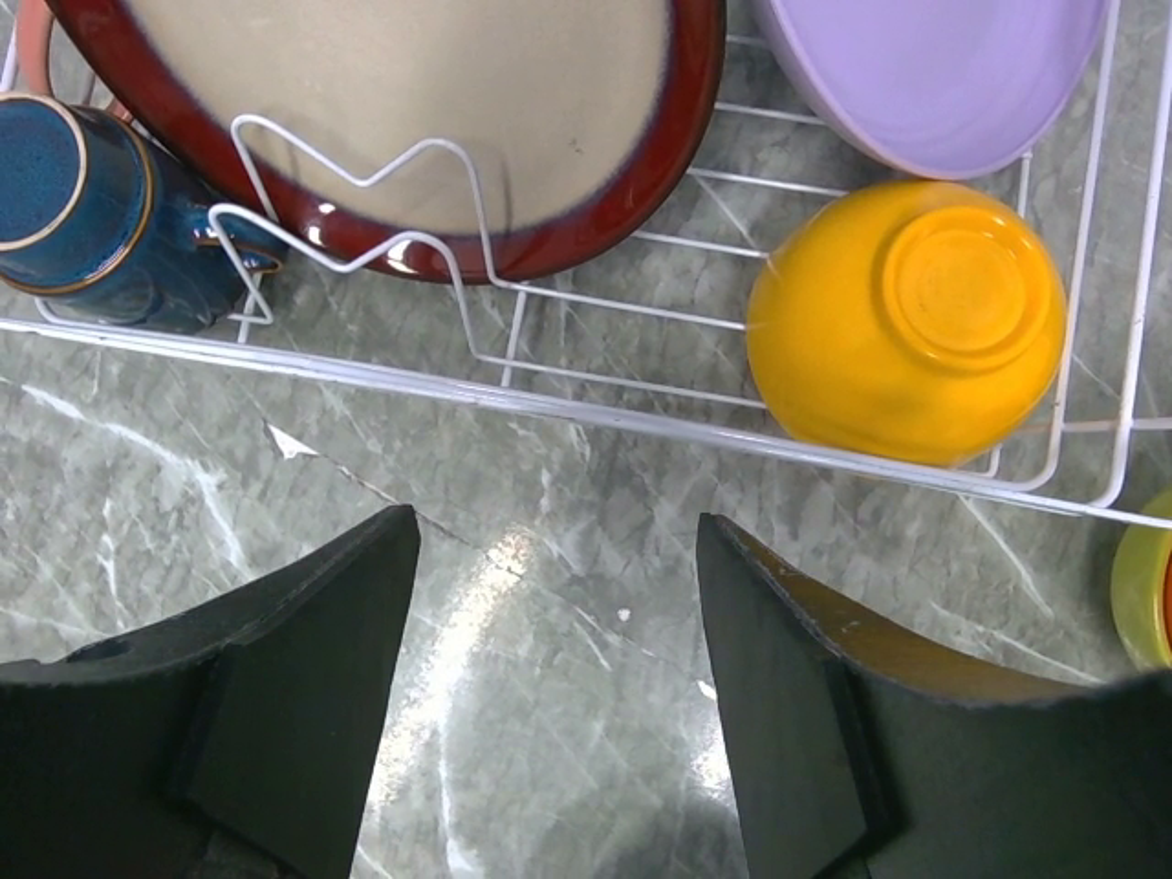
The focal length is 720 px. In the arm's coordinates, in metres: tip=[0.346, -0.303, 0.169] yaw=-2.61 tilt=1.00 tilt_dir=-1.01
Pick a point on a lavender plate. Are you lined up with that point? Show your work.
Lavender plate: pixel (942, 86)
Going straight down, the gripper lands at: (590, 531)
Gap right in the image ≈ 0.130 m
Gap up in the image ≈ 0.162 m
Image right, in the arm's axes = (cos(yaw), sin(yaw)) = (cos(-2.61), sin(-2.61)) = (-0.862, -0.507)
Image up, in the arm's axes = (-sin(yaw), cos(yaw)) = (0.507, -0.862)
Move = gap right × image right + gap up × image up = 0.130 × (-0.862, -0.507) + 0.162 × (0.507, -0.862) = (-0.030, -0.206) m
Target = tip + move = (0.346, -0.303) + (-0.030, -0.206) = (0.316, -0.509) m
Length of the move = √((-0.030)² + (-0.206)²) = 0.208 m
Lined up (within 0.02 m)? 0.208 ≥ 0.02, so no
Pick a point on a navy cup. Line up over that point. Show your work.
Navy cup: pixel (107, 237)
Going straight down, the gripper lands at: (590, 531)
Gap right in the image ≈ -0.146 m
Gap up in the image ≈ 0.088 m
Image right, in the arm's axes = (cos(yaw), sin(yaw)) = (cos(-2.61), sin(-2.61)) = (-0.862, -0.507)
Image up, in the arm's axes = (-sin(yaw), cos(yaw)) = (0.507, -0.862)
Move = gap right × image right + gap up × image up = -0.146 × (-0.862, -0.507) + 0.088 × (0.507, -0.862) = (0.170, -0.002) m
Target = tip + move = (0.346, -0.303) + (0.170, -0.002) = (0.516, -0.305) m
Length of the move = √(0.170² + (-0.002)²) = 0.170 m
Lined up before moving (within 0.02 m)? 0.170 ≥ 0.02, so no
